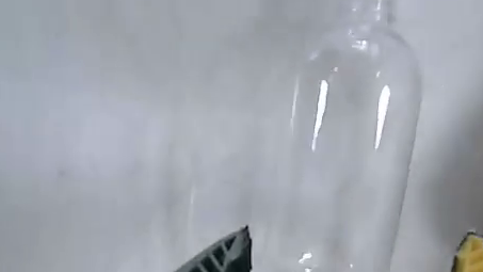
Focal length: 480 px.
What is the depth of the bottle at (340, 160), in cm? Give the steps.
True span: about 4.8 cm
Opposite edges: (279, 149), (407, 172)
Span in the image = sqrt((407 - 279)^2 + (172 - 149)^2) = 130 px
Depth = focal length * true span / span in the image = 480 * 4.8 / 130 = 17.7 cm
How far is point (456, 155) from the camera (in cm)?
17.7
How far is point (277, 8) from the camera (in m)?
0.161
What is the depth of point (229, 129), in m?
0.166
